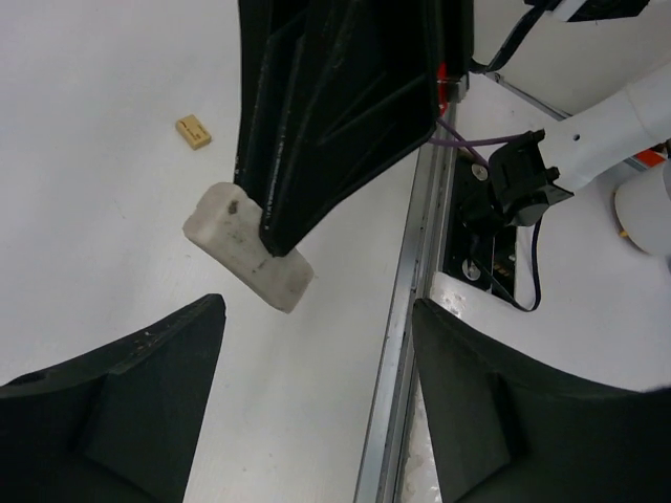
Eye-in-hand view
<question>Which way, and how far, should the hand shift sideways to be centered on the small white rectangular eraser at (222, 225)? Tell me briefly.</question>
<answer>1.0 inches left, roughly.</answer>
